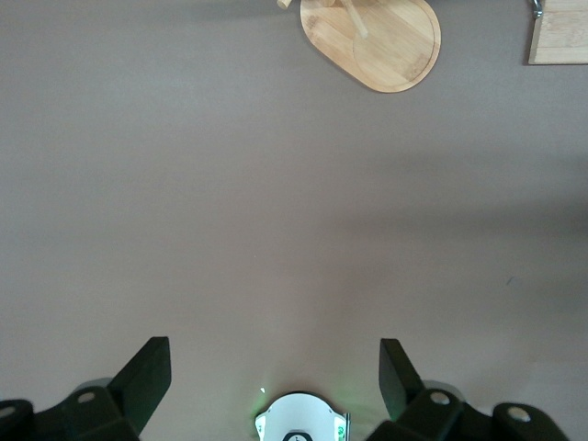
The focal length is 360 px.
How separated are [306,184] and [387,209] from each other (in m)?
0.145

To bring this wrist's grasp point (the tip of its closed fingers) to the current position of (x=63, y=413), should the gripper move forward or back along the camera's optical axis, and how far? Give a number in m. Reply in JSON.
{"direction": "back", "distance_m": 0.064}

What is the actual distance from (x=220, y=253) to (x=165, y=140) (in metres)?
0.214

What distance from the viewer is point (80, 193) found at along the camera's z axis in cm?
62.1

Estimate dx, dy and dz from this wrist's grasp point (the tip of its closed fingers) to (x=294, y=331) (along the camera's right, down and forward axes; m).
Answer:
(0.006, 0.143, 0.521)

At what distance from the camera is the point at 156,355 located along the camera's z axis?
0.445ft

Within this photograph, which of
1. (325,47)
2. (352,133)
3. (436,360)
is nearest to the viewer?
(325,47)

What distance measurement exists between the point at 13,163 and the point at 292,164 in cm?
48.3

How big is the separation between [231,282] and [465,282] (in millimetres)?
425

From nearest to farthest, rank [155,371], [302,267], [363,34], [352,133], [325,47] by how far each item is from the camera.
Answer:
[155,371]
[363,34]
[325,47]
[352,133]
[302,267]

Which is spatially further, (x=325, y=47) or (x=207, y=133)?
(x=207, y=133)

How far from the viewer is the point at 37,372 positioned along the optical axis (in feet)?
2.425

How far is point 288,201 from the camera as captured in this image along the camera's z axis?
61.1cm

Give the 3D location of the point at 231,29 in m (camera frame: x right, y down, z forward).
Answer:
(-0.098, -0.295, 0.536)

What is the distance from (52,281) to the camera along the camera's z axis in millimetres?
674

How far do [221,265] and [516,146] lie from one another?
0.537 meters

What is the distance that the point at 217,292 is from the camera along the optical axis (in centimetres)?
66.7

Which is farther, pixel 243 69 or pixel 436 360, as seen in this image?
pixel 436 360

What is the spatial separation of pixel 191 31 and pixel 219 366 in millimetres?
607

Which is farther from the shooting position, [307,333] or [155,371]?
[307,333]

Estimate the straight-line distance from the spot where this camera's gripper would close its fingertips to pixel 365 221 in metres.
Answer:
0.474

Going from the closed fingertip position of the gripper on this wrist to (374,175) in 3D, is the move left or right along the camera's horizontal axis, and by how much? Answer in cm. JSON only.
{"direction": "right", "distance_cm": 13.9}

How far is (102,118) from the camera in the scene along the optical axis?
58.2cm

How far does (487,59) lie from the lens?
0.533m

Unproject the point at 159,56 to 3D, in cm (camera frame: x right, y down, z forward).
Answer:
(-21.4, -26.2, 55.1)

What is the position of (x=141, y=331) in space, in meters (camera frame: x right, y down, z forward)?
(-0.308, 0.211, 0.699)

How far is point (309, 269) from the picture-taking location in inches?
25.44
